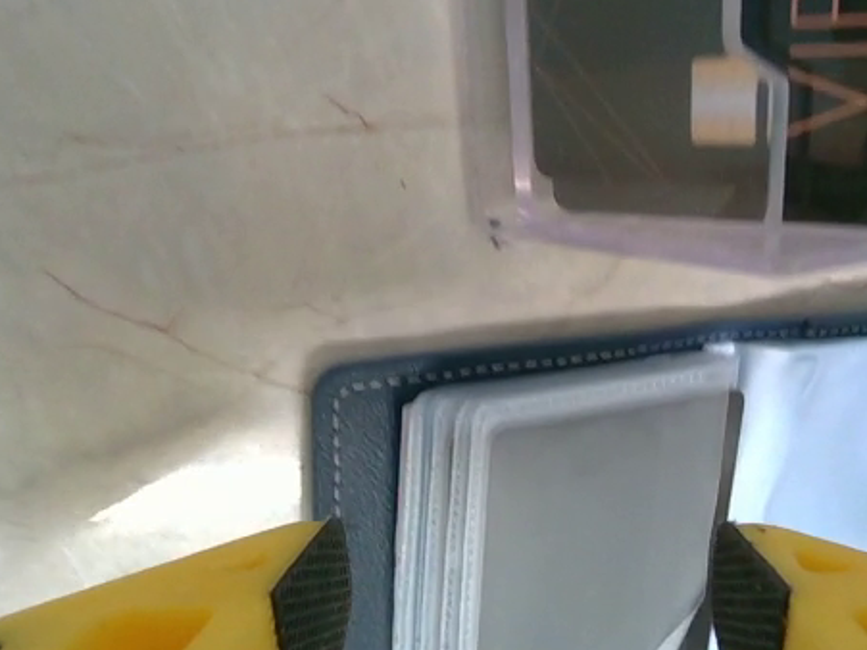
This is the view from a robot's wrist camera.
Input: Compute the distance between the fingertips and the credit cards at (x=844, y=6). Reply in plain English.
Output: Distance is 7.7 cm.
